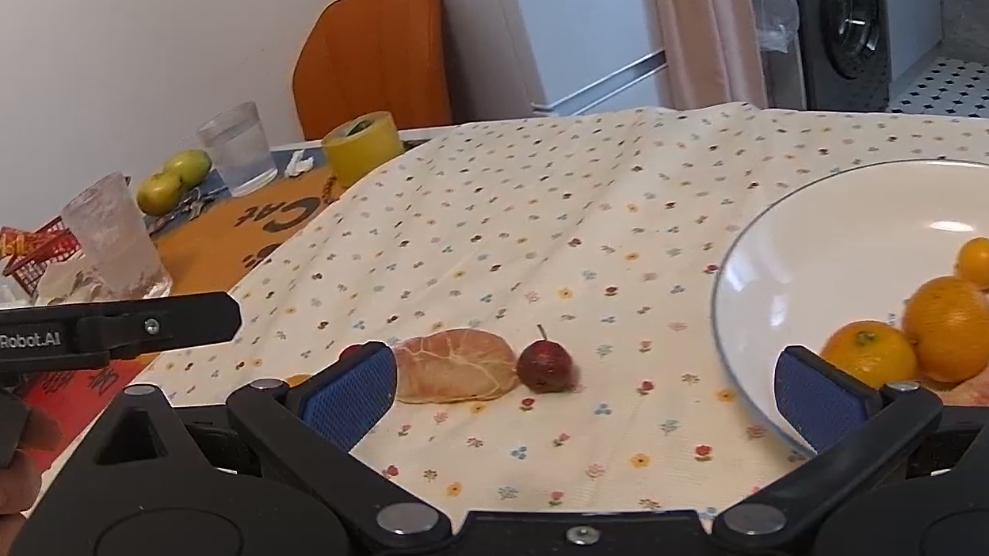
Should the camera pan right to bring the white plate near (844, 231) to the centre of the shot? Yes
Which side edge, left or right, could the white plate near (844, 231) reach only after the longer sideways trip? Left
